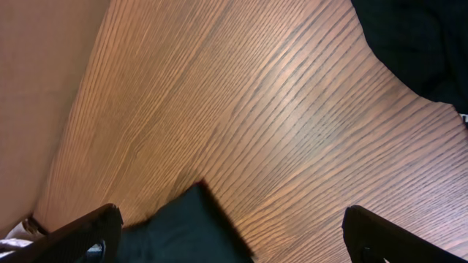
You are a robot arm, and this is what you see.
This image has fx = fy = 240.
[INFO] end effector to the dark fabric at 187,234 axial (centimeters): 23
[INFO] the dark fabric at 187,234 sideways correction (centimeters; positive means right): -8
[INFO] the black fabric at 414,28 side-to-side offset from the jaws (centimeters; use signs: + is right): 17
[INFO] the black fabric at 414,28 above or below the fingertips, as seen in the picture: above
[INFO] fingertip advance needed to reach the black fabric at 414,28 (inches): 7
